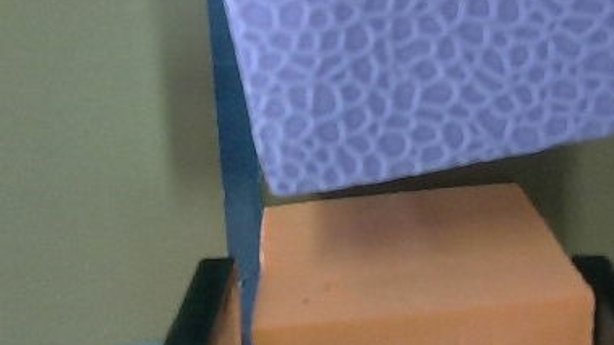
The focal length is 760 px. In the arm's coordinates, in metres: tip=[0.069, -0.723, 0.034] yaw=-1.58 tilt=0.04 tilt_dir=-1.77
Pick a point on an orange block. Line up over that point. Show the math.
Orange block: at (425, 316)
Spot straight below the gripper: (404, 288)
Error right in the image ≈ 0.001 m
Error up in the image ≈ 0.009 m, after correcting for the viewing angle (in raw pixels, the point is below the landing spot)
Image right, in the arm's axes = (cos(yaw), sin(yaw)) = (cos(-1.58), sin(-1.58)) = (-0.009, -1.000)
Image up, in the arm's axes = (-sin(yaw), cos(yaw)) = (1.000, -0.009)
Move = error right × image right + error up × image up = 0.001 × (-0.009, -1.000) + 0.009 × (1.000, -0.009) = (0.009, -0.001) m
Goal = tip + move = (0.069, -0.723) + (0.009, -0.001) = (0.078, -0.724) m
Distance to move = √(0.009² + (-0.001)²) = 0.009 m
Lined up before moving (within 0.02 m)? 0.009 < 0.02, so yes
